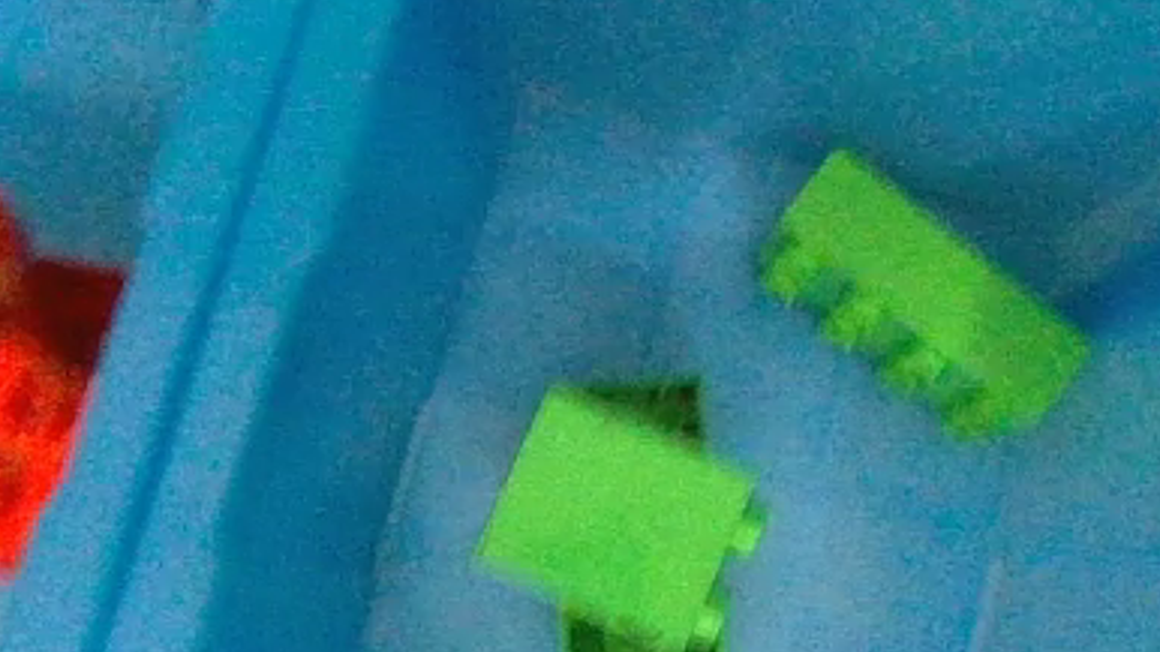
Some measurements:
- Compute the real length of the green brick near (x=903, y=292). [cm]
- 6.2 centimetres
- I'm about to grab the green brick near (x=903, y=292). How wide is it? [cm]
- 3.2 centimetres
